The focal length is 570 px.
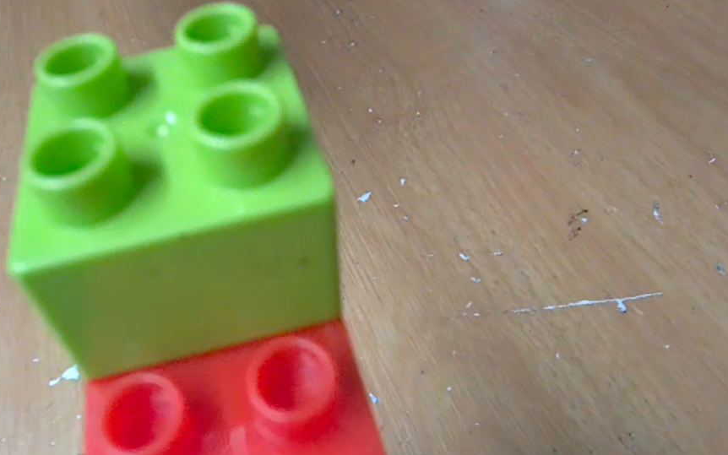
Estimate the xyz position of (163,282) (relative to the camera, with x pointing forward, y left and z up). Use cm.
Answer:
(5.9, 2.2, -0.6)

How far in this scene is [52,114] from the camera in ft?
0.21

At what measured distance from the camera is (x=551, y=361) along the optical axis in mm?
222

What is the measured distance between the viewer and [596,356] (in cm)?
22.4

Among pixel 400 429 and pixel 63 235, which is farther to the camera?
pixel 400 429

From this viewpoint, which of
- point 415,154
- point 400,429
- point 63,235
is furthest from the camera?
point 415,154

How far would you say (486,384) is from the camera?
0.21 m

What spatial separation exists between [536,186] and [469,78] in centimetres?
8.7

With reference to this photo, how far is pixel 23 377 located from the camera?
0.20 metres

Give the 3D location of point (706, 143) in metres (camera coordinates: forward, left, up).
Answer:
(0.308, -0.159, 0.036)

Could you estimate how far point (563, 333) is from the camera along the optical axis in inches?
9.07

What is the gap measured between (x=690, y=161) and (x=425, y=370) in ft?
0.56

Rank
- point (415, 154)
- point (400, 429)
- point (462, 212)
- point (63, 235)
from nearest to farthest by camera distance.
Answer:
point (63, 235)
point (400, 429)
point (462, 212)
point (415, 154)

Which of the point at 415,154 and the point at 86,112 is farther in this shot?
the point at 415,154

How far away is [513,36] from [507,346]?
21.1 cm

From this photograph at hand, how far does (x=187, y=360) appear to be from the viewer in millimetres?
68

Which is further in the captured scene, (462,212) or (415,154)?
(415,154)

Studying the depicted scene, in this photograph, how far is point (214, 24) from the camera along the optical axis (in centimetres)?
7.1

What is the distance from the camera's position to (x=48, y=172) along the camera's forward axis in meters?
0.06

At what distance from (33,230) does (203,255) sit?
0.02 metres

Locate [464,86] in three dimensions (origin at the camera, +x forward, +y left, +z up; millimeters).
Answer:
(337, -52, 72)

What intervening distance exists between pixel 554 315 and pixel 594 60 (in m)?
0.18

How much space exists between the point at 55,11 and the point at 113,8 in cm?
4.6
